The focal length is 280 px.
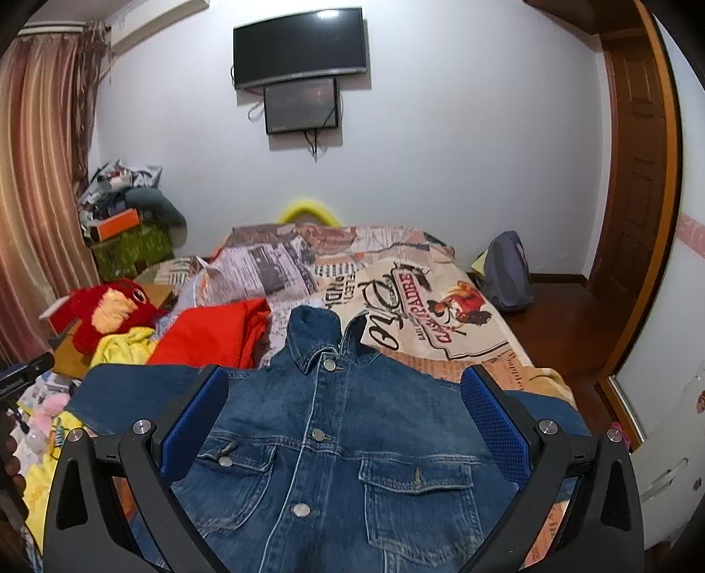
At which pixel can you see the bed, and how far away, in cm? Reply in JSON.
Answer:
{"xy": [440, 308], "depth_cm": 62.7}

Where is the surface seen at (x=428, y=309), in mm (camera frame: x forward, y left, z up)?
(625, -177, -53)

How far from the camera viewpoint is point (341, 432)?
29.8 centimetres

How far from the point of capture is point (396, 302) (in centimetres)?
62.9

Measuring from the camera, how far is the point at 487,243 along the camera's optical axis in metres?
1.582

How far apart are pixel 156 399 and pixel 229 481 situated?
22.3 centimetres

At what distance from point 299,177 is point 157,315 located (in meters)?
1.095

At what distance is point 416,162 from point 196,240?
1482mm

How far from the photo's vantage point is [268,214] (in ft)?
5.128

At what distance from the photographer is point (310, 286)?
72.7cm

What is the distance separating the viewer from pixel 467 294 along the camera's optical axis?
25.95 inches

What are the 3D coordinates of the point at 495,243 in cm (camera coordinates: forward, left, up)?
(146.6, -84.8, 25.3)

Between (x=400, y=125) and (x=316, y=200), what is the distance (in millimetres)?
638

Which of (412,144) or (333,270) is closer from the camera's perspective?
(333,270)

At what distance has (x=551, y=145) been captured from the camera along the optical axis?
122.4cm

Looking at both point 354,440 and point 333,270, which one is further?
point 333,270

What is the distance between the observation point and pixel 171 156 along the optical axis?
4.457 feet
